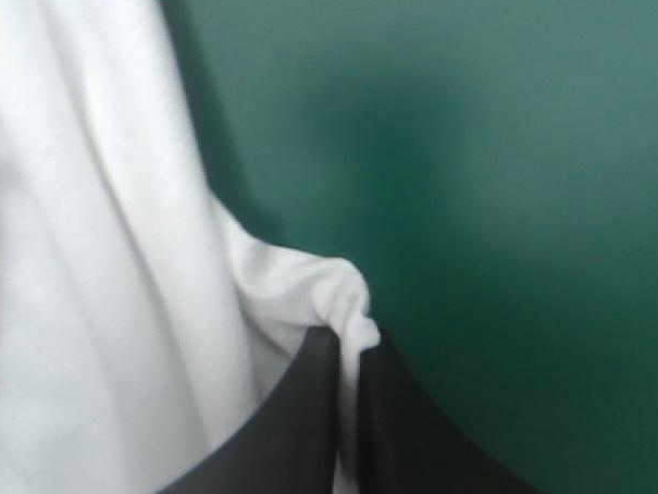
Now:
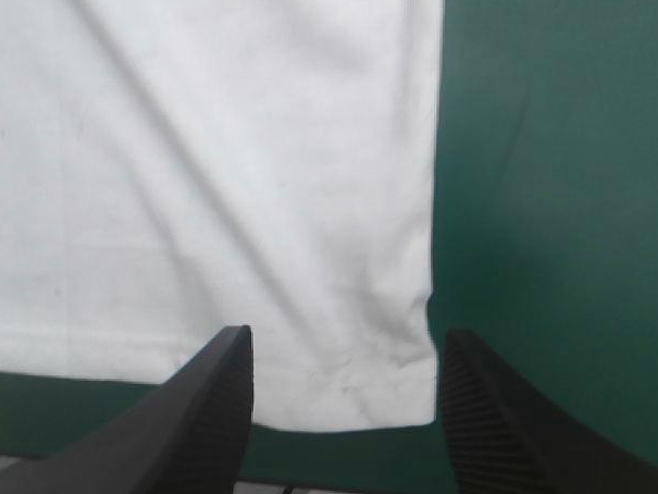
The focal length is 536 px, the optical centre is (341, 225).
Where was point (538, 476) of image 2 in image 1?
on the gripper
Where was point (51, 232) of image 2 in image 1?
out of view
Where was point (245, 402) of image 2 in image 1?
on the gripper
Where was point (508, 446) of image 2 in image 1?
on the gripper
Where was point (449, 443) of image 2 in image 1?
on the gripper
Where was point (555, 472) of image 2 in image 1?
on the gripper
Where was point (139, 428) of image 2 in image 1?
on the gripper
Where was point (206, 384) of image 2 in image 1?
on the gripper
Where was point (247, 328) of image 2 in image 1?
on the gripper
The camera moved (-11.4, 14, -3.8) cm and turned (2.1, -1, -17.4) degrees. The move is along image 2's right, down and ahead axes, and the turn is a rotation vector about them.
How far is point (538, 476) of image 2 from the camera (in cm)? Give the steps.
Match in image 1: it moves with the camera, so can't triangulate
Depth ≈ 6.8 cm
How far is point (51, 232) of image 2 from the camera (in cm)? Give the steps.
Match in image 1: out of view, so can't triangulate
Depth ≈ 22.2 cm
